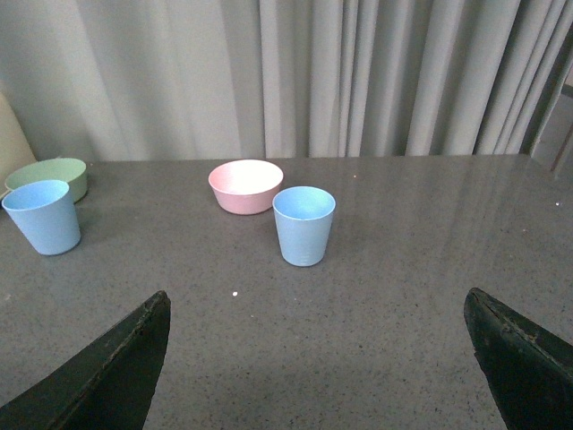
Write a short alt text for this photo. Cups and bowls on a dark table
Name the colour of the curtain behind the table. Light grey
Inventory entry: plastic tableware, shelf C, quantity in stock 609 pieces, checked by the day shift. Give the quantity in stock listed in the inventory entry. 609 pieces
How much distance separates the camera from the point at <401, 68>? 64.8cm
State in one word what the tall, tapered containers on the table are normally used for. Drinking
